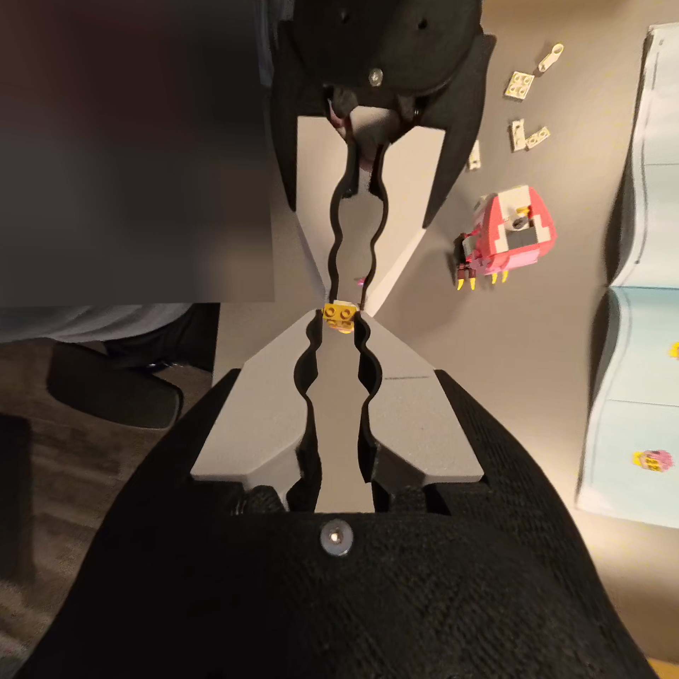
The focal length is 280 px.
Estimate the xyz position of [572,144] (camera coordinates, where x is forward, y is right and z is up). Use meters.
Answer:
(0.231, 0.189, 0.158)

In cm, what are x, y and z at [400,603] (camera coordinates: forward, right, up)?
(4.3, 0.9, -4.0)

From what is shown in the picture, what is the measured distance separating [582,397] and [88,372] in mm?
612

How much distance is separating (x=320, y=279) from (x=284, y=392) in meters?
0.087

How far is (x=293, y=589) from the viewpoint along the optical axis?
4.4 centimetres

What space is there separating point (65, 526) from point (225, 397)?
6.051 ft

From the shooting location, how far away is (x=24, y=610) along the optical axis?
133.6 cm

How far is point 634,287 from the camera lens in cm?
22.9

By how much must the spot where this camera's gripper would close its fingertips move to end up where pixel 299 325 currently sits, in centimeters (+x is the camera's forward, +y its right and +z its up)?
(-3.4, -1.7, -0.8)

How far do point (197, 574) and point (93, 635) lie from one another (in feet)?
0.045

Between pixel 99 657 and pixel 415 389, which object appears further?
pixel 415 389

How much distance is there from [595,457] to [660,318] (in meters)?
0.122

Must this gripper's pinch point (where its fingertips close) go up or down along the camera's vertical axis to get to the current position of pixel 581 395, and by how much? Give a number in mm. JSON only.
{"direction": "down", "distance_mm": 61}

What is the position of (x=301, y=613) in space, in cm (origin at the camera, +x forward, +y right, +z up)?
(4.2, -0.6, -4.0)

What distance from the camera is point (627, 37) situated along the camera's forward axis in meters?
0.218

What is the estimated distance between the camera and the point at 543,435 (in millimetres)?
252

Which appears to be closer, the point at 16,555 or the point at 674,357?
the point at 674,357

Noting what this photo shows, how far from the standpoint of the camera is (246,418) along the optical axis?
0.255 feet

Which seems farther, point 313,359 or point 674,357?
point 674,357

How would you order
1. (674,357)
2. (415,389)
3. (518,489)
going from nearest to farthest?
1. (518,489)
2. (415,389)
3. (674,357)

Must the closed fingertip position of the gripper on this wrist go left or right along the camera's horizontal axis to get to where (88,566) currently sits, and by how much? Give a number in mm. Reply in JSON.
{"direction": "left", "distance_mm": 44}

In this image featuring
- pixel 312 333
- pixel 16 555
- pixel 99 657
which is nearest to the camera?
pixel 99 657

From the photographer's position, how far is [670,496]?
235mm

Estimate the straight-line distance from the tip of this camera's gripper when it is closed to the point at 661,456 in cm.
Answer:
29.7

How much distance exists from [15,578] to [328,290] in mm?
2232

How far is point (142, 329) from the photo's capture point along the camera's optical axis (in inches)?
15.20

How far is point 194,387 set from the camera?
110.0cm
